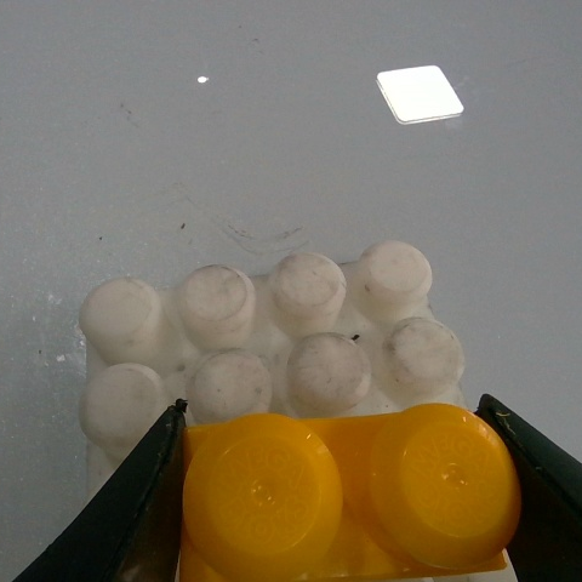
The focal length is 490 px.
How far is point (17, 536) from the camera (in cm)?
14.9
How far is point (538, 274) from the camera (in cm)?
20.4
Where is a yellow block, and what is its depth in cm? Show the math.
Position in the image: (409, 494)
Endpoints: (184, 503), (518, 485)
Size in pixels = √((518 - 184)² + (503 - 485)²) = 334 px
Physical size ≈ 5.3 cm
Depth = focal length · physical size / size in pixels = 490 · 5.3 / 334 = 7.8 cm
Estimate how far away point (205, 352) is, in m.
0.155
